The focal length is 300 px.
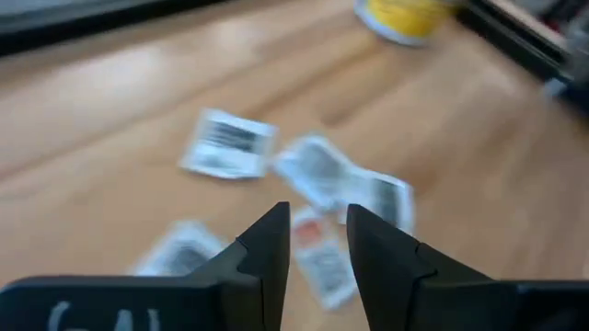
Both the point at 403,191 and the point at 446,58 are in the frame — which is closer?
the point at 403,191

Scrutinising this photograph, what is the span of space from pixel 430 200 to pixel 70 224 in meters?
0.244

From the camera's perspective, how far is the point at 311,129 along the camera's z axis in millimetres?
247

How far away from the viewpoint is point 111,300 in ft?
0.112

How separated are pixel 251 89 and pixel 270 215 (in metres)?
0.185

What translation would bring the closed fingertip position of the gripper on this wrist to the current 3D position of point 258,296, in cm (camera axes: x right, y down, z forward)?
(-1.7, 0.3, -5.8)

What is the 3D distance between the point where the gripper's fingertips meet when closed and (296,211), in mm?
95

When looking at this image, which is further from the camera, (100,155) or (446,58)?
(446,58)

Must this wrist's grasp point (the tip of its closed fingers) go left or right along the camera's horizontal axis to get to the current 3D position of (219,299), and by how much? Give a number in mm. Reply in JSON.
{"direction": "left", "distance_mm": 19}

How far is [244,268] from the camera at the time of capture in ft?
0.198

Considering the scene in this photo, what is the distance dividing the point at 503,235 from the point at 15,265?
1.047 ft

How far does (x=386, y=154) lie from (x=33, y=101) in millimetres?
262

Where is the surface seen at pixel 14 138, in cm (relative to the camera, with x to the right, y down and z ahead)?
(-17.6, -1.9, 18.4)

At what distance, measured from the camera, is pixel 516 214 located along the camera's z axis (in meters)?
0.251

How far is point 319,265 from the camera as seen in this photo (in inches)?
7.38

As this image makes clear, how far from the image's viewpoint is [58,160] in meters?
0.183

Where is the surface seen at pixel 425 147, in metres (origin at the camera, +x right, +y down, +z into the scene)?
(0.116, -0.019, 0.268)

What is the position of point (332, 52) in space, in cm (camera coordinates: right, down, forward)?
(3.7, -12.1, 31.1)

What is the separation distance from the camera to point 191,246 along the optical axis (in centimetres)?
17.4

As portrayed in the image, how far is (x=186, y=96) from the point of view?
0.234 metres

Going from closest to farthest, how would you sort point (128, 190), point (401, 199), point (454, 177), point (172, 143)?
1. point (128, 190)
2. point (172, 143)
3. point (401, 199)
4. point (454, 177)

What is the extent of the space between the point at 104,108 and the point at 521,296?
9.70 inches

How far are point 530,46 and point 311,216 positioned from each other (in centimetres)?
41.7

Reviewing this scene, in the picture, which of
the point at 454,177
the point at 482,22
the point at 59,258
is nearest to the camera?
the point at 59,258

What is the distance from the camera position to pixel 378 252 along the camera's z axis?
7.8cm

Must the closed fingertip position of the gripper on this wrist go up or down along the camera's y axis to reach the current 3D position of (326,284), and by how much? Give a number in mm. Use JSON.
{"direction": "down", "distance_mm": 52}

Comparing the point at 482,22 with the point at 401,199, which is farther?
the point at 482,22
